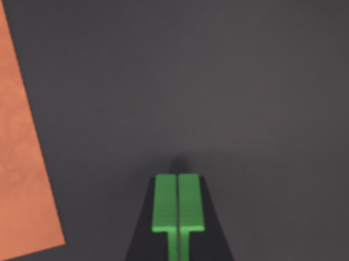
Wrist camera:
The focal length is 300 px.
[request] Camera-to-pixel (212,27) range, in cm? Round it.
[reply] 12 cm
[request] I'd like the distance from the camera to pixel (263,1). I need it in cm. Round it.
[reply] 12 cm
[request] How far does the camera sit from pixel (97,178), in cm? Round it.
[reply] 12 cm
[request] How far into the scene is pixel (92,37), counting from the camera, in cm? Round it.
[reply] 12 cm
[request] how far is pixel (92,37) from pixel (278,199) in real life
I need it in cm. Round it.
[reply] 10 cm
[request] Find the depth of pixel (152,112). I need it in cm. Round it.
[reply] 12 cm
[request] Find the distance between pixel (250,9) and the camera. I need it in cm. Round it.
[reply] 12 cm
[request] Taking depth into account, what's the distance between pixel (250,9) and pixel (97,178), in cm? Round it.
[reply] 9 cm
